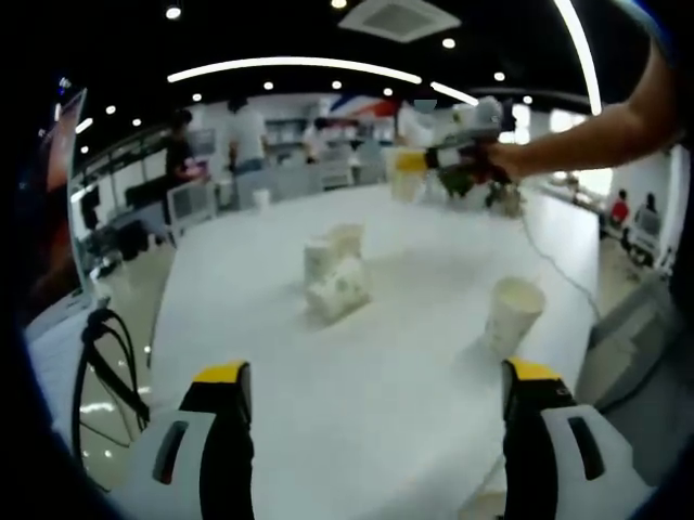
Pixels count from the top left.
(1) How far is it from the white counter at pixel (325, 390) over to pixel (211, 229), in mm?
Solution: 844 millimetres
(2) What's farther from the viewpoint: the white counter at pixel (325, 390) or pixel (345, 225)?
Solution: pixel (345, 225)
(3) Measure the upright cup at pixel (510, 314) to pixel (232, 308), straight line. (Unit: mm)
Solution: 421 millimetres
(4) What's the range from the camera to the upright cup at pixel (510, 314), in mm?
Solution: 214 millimetres
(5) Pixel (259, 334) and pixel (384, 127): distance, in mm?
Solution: 6056 millimetres
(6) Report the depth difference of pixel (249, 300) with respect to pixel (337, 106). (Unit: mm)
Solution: -4068 millimetres
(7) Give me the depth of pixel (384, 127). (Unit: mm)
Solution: 5121 millimetres
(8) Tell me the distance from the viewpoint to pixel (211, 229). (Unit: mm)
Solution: 764 millimetres
